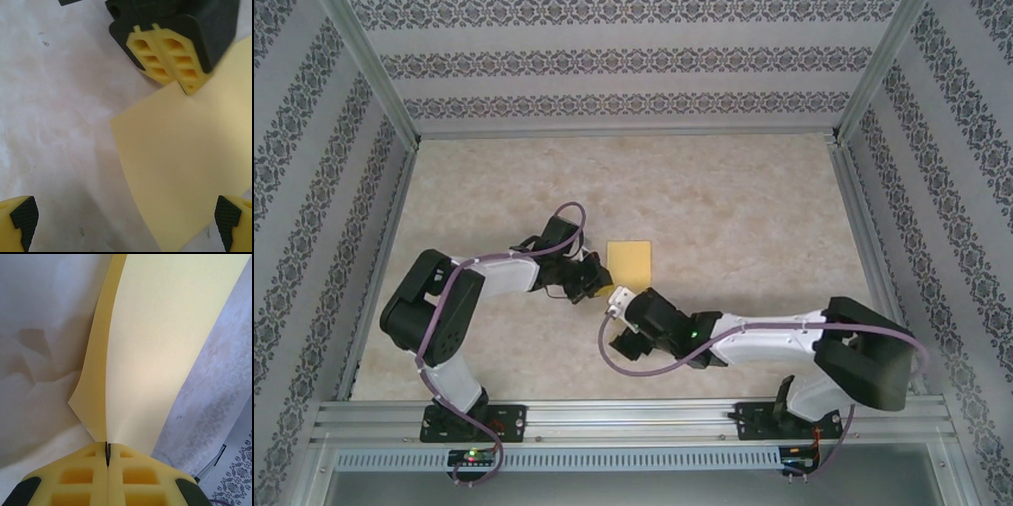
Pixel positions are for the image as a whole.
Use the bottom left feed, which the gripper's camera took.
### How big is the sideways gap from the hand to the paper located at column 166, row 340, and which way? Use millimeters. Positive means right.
+33

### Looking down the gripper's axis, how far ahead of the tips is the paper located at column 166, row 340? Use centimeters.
5.3

